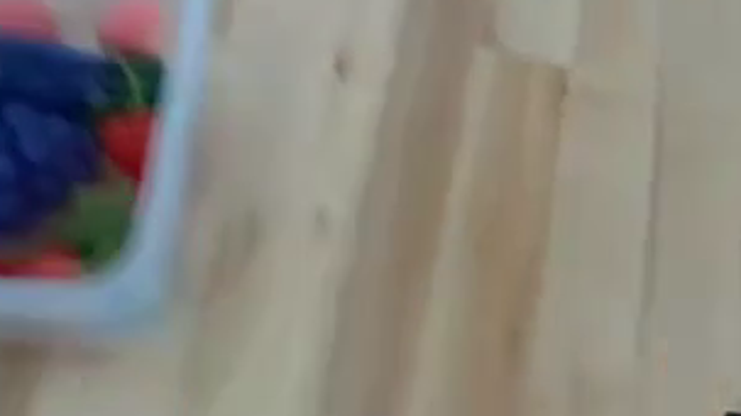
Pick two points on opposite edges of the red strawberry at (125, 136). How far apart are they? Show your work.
Physical size ≈ 2.3 cm
Edge pixels: (125, 113), (125, 174)
Size in pixels = 174 - 113 = 61 px
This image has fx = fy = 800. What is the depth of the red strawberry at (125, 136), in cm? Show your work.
Distance = focal length · physical size / size in pixels = 800 · 2.3 / 61 = 30.2 cm
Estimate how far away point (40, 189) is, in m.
0.269
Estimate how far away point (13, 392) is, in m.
0.280
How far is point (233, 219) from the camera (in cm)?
31.7
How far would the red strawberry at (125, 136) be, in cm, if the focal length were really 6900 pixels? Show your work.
Distance = focal length · physical size / size in pixels = 6900 · 2.3 / 61 = 260.2 cm
